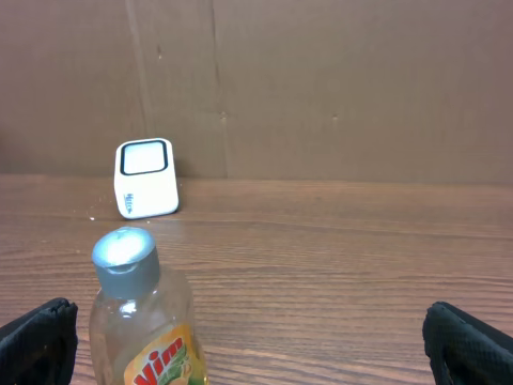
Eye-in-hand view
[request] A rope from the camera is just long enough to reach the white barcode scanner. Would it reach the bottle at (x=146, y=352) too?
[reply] yes
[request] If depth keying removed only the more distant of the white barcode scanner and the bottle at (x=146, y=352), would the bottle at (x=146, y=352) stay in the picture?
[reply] yes
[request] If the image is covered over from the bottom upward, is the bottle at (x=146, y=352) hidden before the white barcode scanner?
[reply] yes
